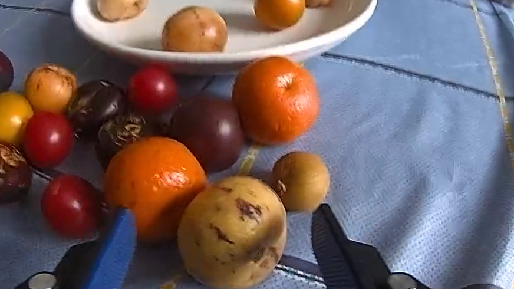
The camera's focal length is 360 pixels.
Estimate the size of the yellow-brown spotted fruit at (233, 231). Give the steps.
Actual span ≈ 4.4 cm
Endpoints: (201, 284), (264, 183)
Span in pixels = √((264 − 201)² + (284 − 183)²) = 119 px
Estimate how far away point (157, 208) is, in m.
0.138
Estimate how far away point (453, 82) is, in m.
0.230
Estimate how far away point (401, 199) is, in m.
0.166
